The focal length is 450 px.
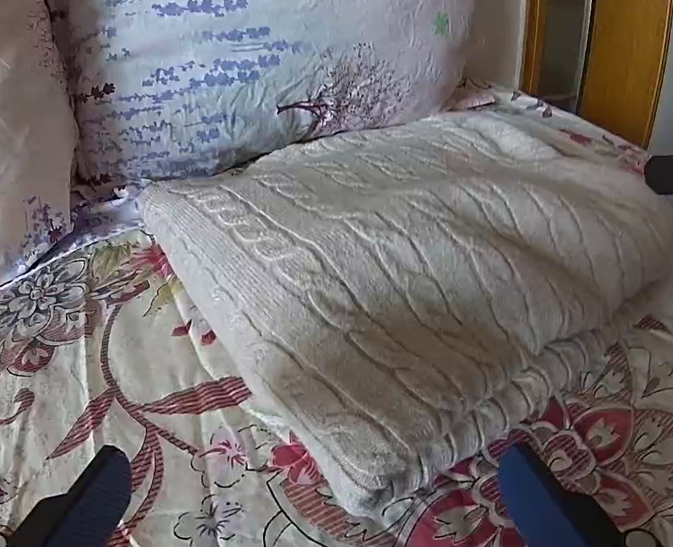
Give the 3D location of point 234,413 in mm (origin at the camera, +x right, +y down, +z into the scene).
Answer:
(-41, 56, 172)

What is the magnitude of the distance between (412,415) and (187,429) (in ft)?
0.304

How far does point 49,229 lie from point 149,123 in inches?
3.95

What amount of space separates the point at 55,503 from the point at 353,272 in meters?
0.120

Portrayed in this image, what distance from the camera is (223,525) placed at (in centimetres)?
13.0

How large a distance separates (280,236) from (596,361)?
6.29 inches

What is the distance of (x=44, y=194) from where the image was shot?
237 millimetres

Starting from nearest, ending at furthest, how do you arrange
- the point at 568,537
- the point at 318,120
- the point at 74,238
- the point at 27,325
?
the point at 568,537, the point at 27,325, the point at 74,238, the point at 318,120

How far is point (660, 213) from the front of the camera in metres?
0.189

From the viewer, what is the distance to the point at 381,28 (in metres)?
0.329

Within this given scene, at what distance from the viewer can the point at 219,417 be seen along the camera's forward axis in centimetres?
16.9

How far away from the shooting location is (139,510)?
0.133m

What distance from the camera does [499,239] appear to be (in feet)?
0.550

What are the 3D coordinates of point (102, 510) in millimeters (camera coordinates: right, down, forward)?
(-53, 53, 82)

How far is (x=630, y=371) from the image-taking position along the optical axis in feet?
0.603

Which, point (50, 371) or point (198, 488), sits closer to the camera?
point (198, 488)

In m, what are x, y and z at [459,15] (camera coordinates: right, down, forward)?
(0.120, -0.251, 0.372)

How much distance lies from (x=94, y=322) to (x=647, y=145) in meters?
1.728

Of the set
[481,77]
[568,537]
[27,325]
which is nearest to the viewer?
[568,537]

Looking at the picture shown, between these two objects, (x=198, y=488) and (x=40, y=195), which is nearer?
(x=198, y=488)

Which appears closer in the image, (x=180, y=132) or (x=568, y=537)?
(x=568, y=537)

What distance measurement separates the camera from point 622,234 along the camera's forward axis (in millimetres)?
171

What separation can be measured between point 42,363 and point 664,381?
31.7cm
